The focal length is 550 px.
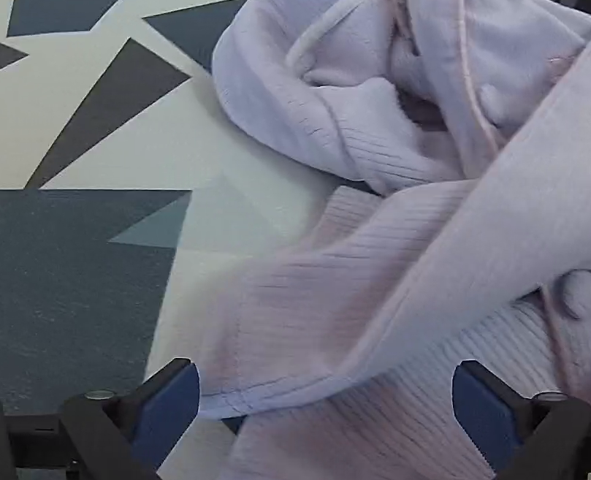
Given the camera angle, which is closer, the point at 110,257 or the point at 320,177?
the point at 110,257

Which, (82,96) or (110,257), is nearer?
(110,257)

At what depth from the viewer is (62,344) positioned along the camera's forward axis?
188 millimetres

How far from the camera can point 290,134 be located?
10.50 inches

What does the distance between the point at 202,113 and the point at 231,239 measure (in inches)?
3.71

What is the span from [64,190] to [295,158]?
0.116 metres

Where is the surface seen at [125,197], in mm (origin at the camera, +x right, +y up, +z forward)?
(-79, 19, 243)

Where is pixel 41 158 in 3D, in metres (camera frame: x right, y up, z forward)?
(-0.127, 0.040, 0.248)

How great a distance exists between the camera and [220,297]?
8.43 inches

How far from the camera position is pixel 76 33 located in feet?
1.083

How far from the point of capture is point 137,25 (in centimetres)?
35.3

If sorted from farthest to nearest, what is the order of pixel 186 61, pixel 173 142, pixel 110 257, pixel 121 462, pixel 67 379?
pixel 186 61 > pixel 173 142 > pixel 110 257 > pixel 67 379 > pixel 121 462

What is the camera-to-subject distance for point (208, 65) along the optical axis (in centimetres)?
33.4

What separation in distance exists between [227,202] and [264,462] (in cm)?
12.8

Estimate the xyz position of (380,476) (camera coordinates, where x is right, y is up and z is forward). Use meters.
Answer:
(0.028, -0.078, 0.167)

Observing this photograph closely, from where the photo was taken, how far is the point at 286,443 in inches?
6.77

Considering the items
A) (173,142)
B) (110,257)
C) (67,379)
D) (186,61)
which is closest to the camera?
(67,379)

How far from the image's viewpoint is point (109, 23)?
34.8cm

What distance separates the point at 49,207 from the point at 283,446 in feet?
0.483

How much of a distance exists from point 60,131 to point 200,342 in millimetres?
143

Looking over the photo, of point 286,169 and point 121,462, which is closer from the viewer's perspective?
point 121,462

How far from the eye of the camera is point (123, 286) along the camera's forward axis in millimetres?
212

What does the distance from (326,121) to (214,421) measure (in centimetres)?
14.7
